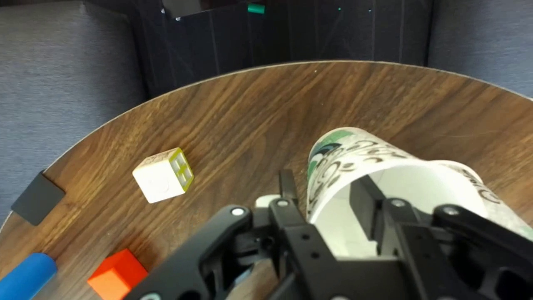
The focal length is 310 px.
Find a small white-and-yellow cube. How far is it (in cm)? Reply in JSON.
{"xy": [160, 179], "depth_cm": 22.9}
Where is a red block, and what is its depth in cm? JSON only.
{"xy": [116, 272], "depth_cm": 26.1}
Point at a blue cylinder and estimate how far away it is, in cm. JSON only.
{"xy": [25, 277], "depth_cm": 26.7}
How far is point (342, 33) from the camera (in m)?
1.122
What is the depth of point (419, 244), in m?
0.094
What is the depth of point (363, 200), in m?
0.154
